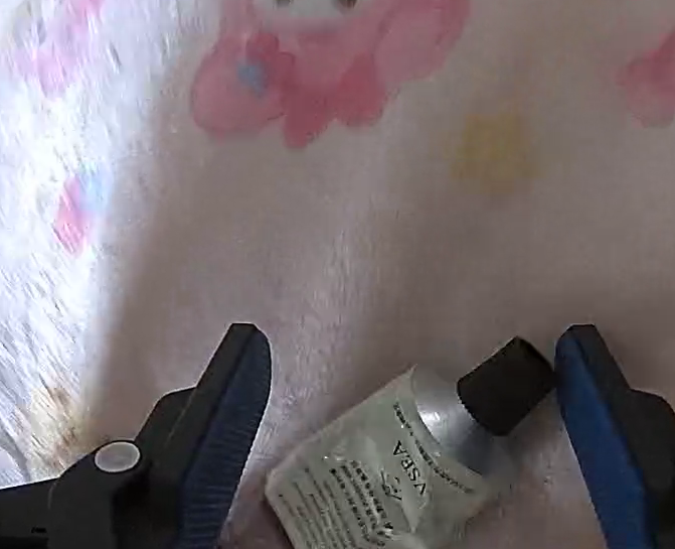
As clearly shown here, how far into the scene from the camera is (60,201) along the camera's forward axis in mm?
210

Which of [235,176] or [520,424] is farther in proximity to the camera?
[235,176]

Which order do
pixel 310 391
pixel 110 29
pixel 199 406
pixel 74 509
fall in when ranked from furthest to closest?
pixel 110 29
pixel 310 391
pixel 199 406
pixel 74 509

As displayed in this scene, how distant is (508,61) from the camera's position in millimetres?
125

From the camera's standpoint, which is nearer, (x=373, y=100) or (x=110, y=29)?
(x=373, y=100)

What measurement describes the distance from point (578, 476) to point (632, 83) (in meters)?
0.076

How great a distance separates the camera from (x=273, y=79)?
0.537 feet

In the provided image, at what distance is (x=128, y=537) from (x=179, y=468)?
13mm

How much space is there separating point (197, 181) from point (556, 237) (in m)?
0.101

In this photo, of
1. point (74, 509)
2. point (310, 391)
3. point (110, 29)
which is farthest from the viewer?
point (110, 29)

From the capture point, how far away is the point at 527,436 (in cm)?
10.9

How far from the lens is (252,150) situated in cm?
16.2

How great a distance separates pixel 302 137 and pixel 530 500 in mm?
99

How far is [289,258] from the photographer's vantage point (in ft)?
0.483

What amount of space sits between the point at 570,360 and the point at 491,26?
0.077 metres

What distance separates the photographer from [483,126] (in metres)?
0.126

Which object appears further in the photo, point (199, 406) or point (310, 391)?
point (310, 391)

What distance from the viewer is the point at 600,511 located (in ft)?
0.272

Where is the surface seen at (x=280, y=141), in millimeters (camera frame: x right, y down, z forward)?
(-15, -33, 157)

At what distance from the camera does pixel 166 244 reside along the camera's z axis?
6.78 inches

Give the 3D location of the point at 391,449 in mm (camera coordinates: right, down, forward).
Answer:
(9, 31, 107)

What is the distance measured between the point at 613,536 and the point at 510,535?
1.26 inches

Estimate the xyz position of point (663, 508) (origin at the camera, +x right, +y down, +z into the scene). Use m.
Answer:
(0.040, 0.032, 0.068)
